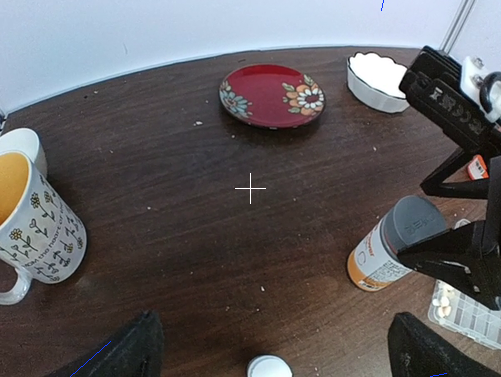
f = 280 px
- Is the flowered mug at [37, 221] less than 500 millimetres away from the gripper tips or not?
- yes
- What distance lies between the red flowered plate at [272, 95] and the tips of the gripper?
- 373 millimetres
